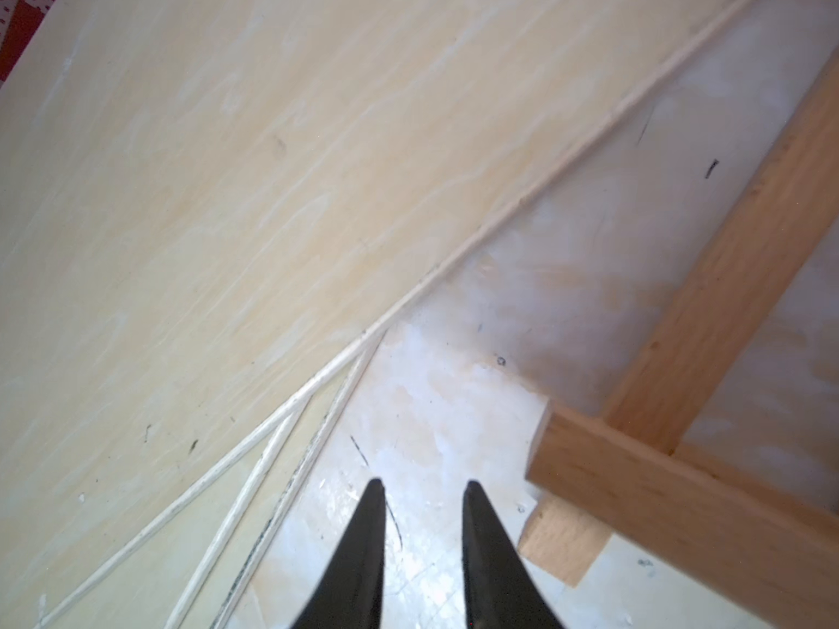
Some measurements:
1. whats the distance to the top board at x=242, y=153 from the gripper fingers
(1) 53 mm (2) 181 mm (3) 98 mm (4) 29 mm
2
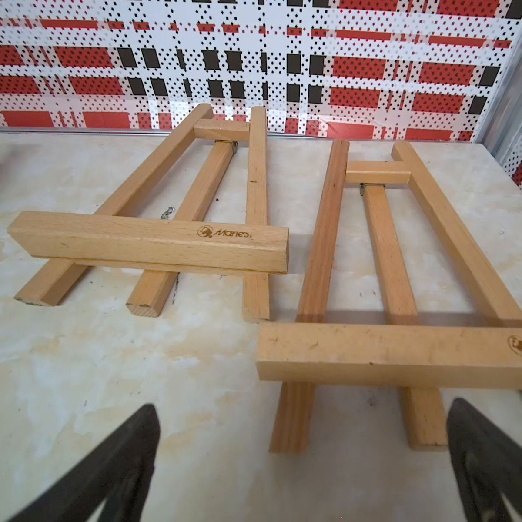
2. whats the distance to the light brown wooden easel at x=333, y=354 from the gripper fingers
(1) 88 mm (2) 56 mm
2
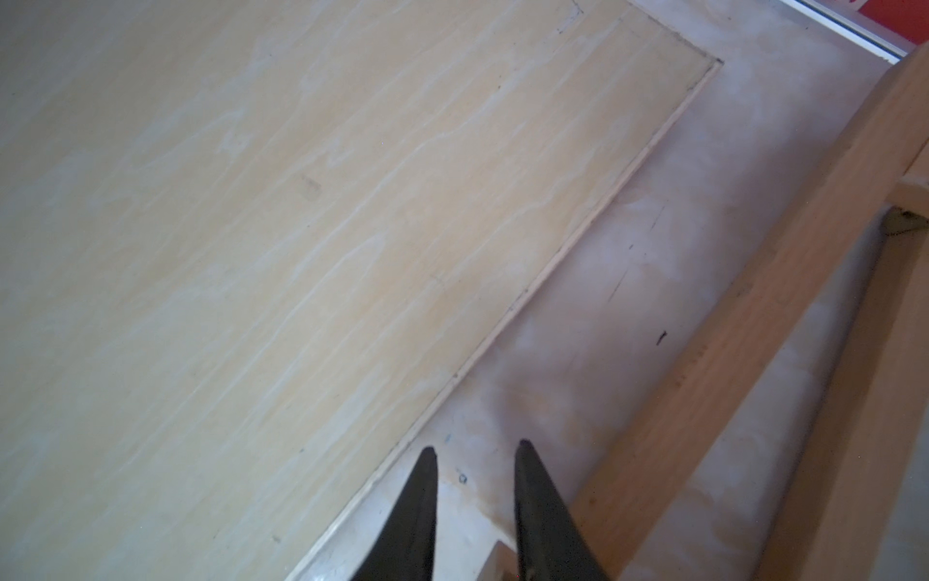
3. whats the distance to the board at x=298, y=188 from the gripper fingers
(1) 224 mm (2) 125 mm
2
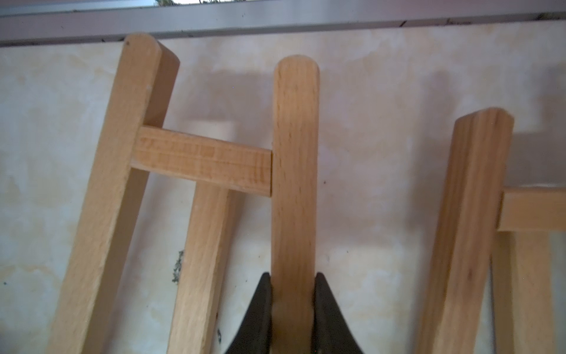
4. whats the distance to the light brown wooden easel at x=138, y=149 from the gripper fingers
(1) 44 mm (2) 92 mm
2
